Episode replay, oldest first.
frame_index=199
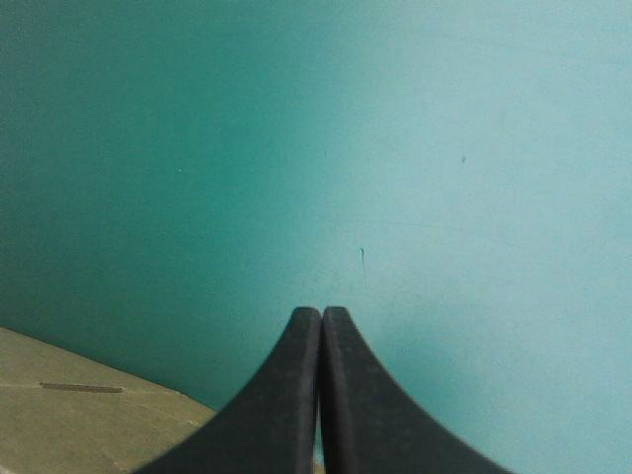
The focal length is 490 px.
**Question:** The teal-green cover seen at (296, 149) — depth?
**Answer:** 34.5 cm

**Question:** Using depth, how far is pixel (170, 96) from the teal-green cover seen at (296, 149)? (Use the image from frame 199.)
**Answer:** 11.1 cm

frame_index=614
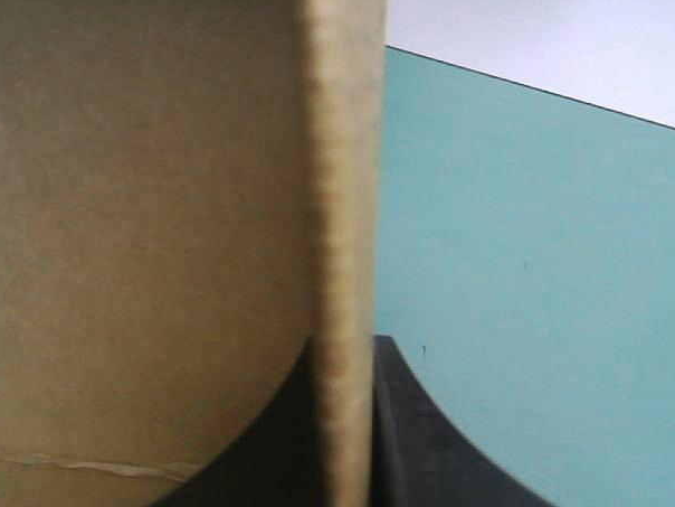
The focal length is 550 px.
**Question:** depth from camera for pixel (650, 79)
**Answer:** 41.5 cm

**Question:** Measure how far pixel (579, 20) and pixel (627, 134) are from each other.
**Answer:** 10.6 cm

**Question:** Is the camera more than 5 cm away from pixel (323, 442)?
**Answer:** yes

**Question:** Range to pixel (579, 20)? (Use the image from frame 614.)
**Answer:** 43.4 cm

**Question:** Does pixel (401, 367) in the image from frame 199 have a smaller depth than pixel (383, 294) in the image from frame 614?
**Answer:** yes

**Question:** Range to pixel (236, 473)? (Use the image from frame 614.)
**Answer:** 7.1 cm

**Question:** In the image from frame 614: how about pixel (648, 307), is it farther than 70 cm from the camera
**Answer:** no

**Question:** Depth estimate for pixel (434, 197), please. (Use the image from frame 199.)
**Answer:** 31.7 cm

